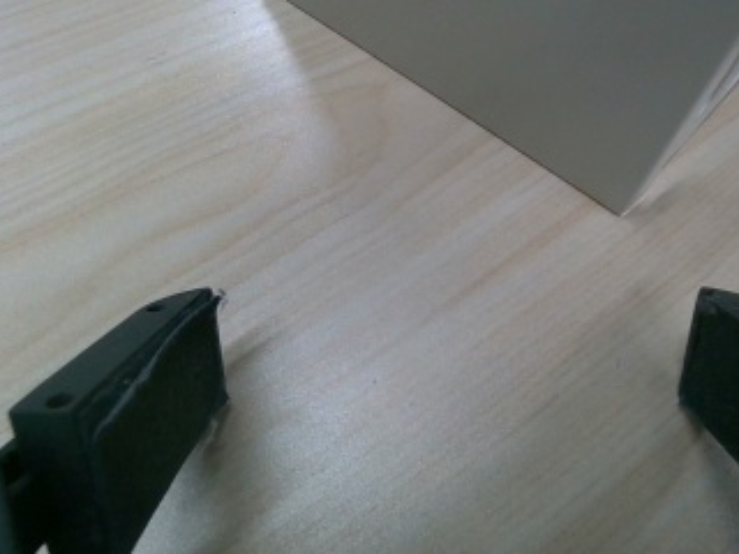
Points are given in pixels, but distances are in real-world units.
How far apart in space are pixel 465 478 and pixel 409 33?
0.347ft

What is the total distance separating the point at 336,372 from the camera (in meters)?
0.103

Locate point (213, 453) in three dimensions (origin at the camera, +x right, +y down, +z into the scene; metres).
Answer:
(-0.029, 0.034, 0.097)

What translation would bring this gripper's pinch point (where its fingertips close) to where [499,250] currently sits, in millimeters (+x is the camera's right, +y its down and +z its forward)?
(13, -14, 1)

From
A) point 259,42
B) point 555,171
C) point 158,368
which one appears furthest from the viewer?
point 259,42

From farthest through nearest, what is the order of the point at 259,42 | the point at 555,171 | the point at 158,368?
the point at 259,42, the point at 555,171, the point at 158,368

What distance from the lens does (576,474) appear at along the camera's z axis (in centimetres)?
9.1

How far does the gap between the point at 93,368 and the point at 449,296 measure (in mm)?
69

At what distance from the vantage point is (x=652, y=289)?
0.351ft

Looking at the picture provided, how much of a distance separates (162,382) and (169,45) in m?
0.119

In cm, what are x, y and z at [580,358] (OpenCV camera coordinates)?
(4.4, 1.7, 10.1)

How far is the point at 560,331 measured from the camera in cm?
10.4

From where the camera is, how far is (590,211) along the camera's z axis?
11.7 cm

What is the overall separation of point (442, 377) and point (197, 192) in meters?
0.074

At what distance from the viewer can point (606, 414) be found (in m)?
0.095

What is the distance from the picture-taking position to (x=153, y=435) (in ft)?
0.225

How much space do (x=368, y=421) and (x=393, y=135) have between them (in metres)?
0.073

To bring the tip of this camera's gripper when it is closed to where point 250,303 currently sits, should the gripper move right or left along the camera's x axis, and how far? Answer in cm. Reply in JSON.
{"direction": "left", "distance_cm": 4.2}

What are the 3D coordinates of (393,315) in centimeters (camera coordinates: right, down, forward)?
(0.5, 0.8, 10.8)

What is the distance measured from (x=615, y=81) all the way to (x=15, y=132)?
0.482 feet

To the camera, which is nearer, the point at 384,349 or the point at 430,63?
the point at 384,349

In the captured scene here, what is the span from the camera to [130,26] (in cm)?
15.5

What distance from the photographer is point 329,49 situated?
0.147 m

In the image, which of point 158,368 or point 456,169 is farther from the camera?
point 456,169

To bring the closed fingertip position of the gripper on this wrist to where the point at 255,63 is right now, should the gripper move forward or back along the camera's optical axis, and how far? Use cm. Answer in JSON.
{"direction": "forward", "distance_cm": 3.3}

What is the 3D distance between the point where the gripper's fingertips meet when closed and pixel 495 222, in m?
0.025
